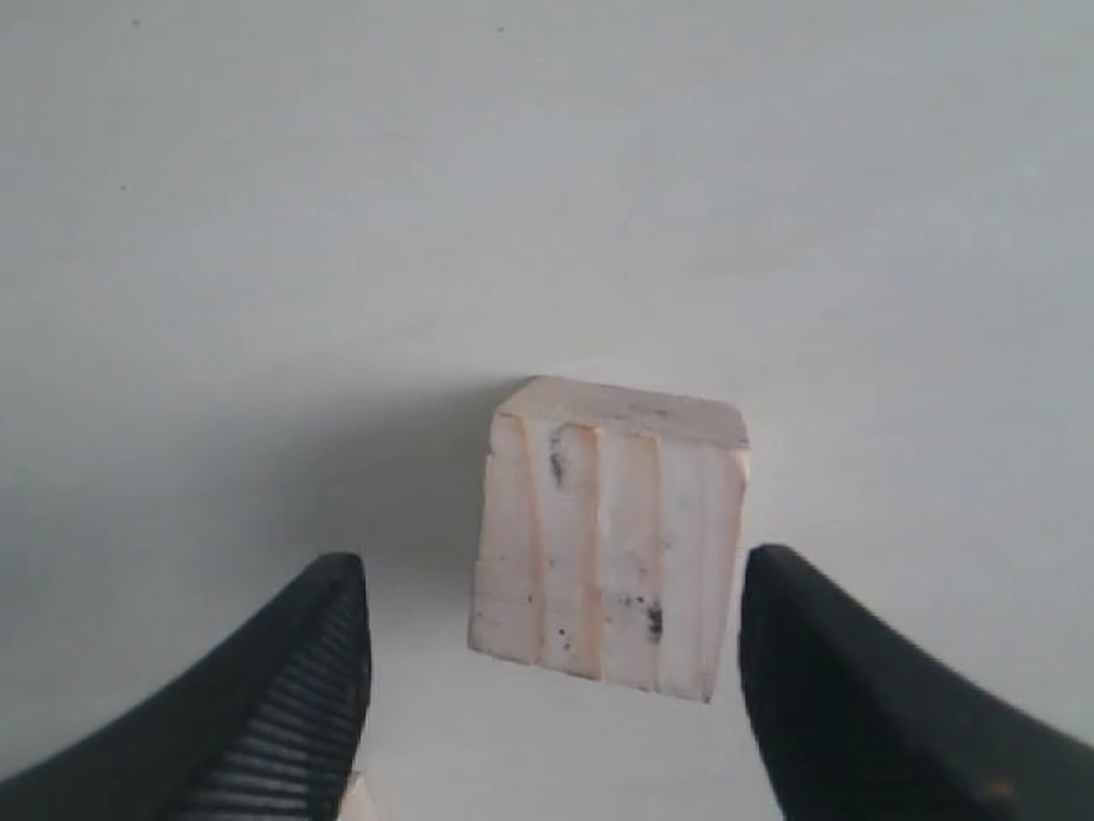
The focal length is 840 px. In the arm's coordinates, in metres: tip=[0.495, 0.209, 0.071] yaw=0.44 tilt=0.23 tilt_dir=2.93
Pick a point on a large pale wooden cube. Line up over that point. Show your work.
Large pale wooden cube: pixel (612, 483)
Going straight down, the gripper lands at: (588, 508)
Error right in the picture ≈ 0.004 m
Error up in the picture ≈ 0.005 m
Picture right, in the arm's axes = (cos(yaw), sin(yaw)) = (cos(0.44), sin(0.44)) = (0.905, 0.426)
Picture up, in the arm's axes = (-sin(yaw), cos(yaw)) = (-0.426, 0.905)
Move = error right × picture right + error up × picture up = 0.004 × (0.905, 0.426) + 0.005 × (-0.426, 0.905) = (0.001, 0.006) m
Target = tip + move = (0.495, 0.209) + (0.001, 0.006) = (0.496, 0.215) m
Distance to move = √(0.001² + 0.006²) = 0.006 m
Lined up before the move (within 0.02 m)? 0.006 < 0.02, so yes
